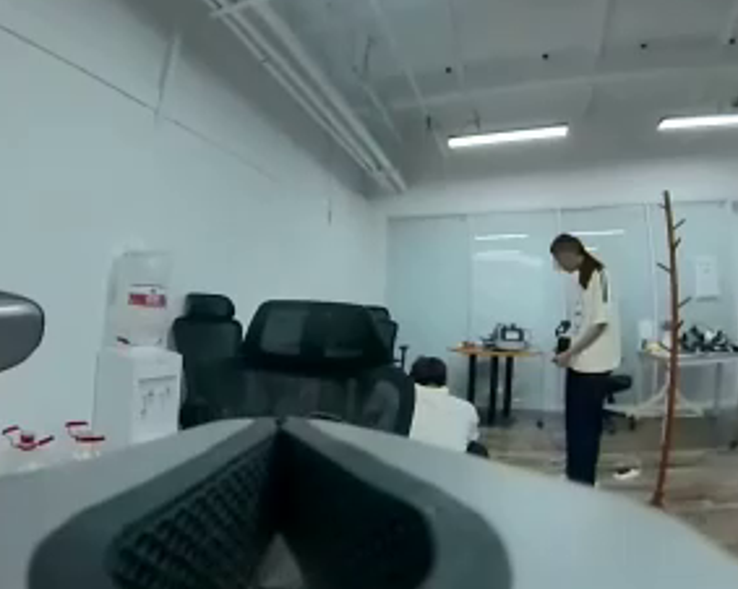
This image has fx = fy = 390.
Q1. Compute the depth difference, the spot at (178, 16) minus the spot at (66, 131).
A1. The spot at (178, 16) is farther by 1.6 feet.

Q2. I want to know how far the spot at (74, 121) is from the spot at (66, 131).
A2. Straight line: 0.2 feet.

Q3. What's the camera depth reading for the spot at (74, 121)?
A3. 4.2 feet, roughly.

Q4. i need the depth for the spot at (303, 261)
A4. 10.6 feet.

